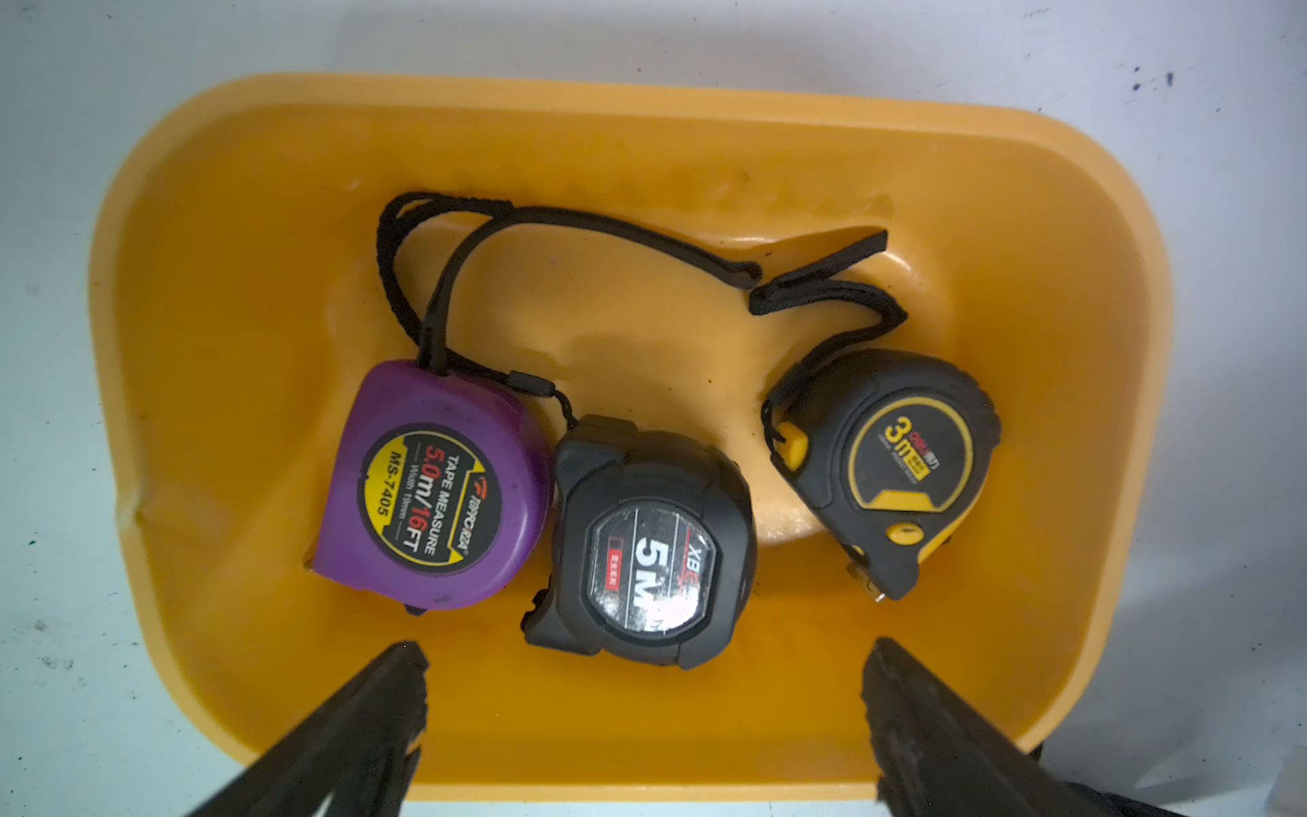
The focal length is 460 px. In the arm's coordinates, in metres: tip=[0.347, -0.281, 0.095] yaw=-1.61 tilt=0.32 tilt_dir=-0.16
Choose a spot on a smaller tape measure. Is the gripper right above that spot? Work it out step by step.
Smaller tape measure: pixel (655, 542)
Spot straight below the gripper: (640, 560)
Error right in the picture ~ 0.005 m
Error up in the picture ~ 0.005 m
Picture right, in the arm's axes = (cos(yaw), sin(yaw)) = (cos(-1.61), sin(-1.61)) = (-0.039, -0.999)
Picture up, in the arm's axes = (-sin(yaw), cos(yaw)) = (0.999, -0.039)
Move = error right * picture right + error up * picture up = 0.005 * (-0.039, -0.999) + 0.005 * (0.999, -0.039) = (0.005, -0.005) m
Goal = tip + move = (0.347, -0.281) + (0.005, -0.005) = (0.352, -0.286) m
Length of the move = sqrt(0.005**2 + (-0.005)**2) = 0.007 m
Lined up (within 0.02 m)? 0.007 < 0.02, so yes
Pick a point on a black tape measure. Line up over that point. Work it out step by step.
Black tape measure: pixel (887, 427)
Spot straight below the gripper: (640, 560)
Error right in the picture ~ 0.076 m
Error up in the picture ~ 0.037 m
Picture right, in the arm's axes = (cos(yaw), sin(yaw)) = (cos(-1.61), sin(-1.61)) = (-0.039, -0.999)
Picture up, in the arm's axes = (-sin(yaw), cos(yaw)) = (0.999, -0.039)
Move = error right * picture right + error up * picture up = 0.076 * (-0.039, -0.999) + 0.037 * (0.999, -0.039) = (0.034, -0.077) m
Goal = tip + move = (0.347, -0.281) + (0.034, -0.077) = (0.381, -0.358) m
Length of the move = sqrt(0.034**2 + (-0.077)**2) = 0.084 m
Lined up before moving (within 0.02 m)? 0.084 >= 0.02, so no
